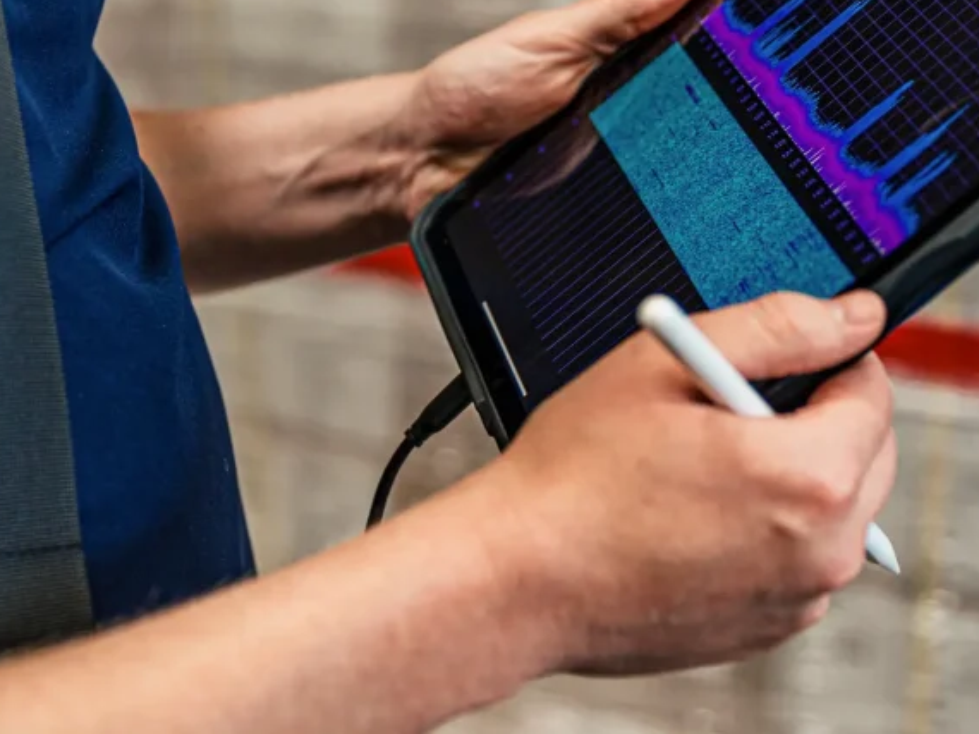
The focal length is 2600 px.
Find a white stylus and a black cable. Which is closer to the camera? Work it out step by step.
White stylus: at (730, 389), depth ≈ 73.4 cm
Black cable: at (416, 439), depth ≈ 92.9 cm
Compare the depths: 73.4 < 92.9
Answer: white stylus
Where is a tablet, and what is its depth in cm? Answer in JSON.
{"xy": [856, 90], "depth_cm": 82.4}
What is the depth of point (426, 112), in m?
1.035
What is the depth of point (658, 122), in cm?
90.0
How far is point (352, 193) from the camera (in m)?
1.061
